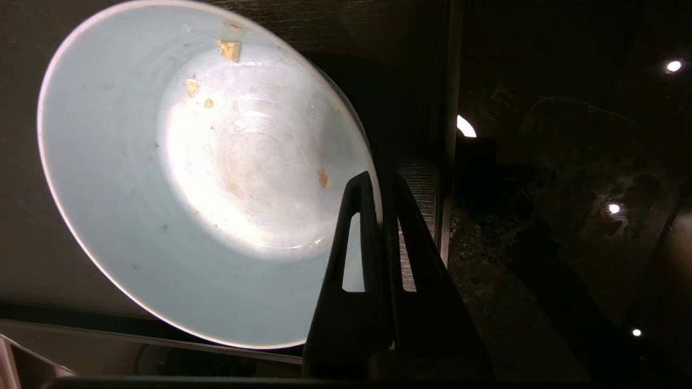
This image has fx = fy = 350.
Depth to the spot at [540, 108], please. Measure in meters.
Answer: about 0.137 meters
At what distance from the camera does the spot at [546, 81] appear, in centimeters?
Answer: about 13.3 centimeters
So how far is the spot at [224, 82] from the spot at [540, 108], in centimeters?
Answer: about 13.0 centimeters
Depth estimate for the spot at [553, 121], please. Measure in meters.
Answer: about 0.138 meters
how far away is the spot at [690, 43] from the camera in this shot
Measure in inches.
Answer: about 4.7 inches
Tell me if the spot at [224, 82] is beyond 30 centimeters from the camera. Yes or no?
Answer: no
